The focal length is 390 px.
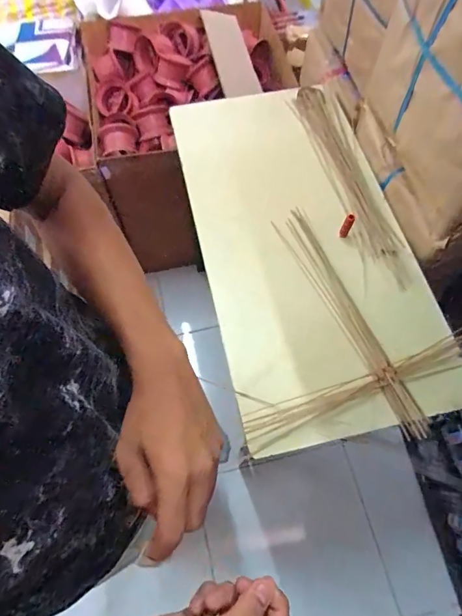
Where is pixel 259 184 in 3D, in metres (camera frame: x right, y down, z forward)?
(0.068, -0.289, 0.921)

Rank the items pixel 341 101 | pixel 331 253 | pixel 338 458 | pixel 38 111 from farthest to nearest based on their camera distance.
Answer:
1. pixel 338 458
2. pixel 341 101
3. pixel 331 253
4. pixel 38 111

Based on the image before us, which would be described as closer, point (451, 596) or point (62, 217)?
point (62, 217)

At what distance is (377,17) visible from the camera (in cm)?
81.9

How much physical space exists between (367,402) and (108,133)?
3.160ft

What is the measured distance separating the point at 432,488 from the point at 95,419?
1.206 meters

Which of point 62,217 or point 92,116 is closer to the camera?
point 62,217

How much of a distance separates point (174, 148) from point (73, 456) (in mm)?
970

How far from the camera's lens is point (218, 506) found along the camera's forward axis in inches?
49.56

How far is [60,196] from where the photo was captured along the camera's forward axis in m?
0.377

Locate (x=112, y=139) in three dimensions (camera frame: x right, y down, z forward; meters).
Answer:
(-0.325, -0.462, 1.076)

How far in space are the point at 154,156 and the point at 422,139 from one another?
685 millimetres

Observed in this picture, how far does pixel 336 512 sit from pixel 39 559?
126.3 cm

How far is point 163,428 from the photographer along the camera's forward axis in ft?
1.032

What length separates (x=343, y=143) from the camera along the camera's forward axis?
0.892 metres

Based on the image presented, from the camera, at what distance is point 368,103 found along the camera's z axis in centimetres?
85.1

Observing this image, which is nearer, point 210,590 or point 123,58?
point 210,590

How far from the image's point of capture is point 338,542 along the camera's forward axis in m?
1.296

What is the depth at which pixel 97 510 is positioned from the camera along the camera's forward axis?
0.348m

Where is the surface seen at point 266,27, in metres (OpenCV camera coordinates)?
(0.123, -0.977, 1.366)

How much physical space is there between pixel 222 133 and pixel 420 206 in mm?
483

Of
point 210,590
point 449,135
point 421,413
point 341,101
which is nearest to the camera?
point 210,590

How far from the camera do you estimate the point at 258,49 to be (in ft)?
4.375
